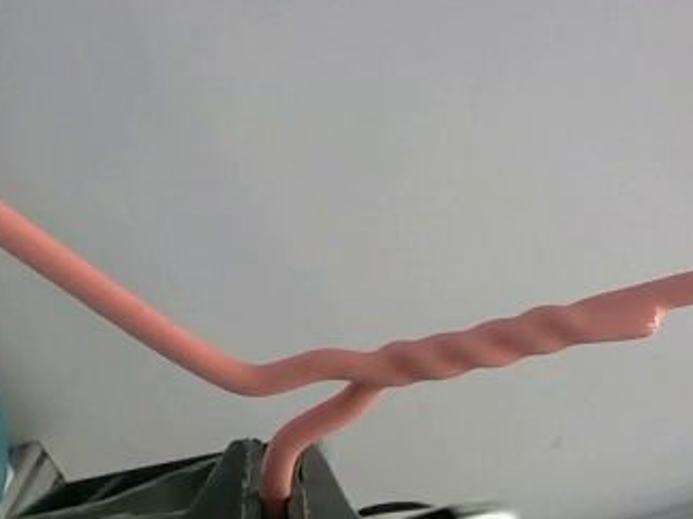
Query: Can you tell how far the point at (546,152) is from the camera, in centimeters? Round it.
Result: roughly 66 cm
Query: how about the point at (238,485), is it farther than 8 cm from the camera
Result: yes
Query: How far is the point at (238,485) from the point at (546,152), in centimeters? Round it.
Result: roughly 59 cm
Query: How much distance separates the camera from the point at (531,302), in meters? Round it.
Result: roughly 0.72 m
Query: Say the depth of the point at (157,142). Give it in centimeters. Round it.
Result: roughly 66 cm
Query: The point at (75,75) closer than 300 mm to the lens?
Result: no
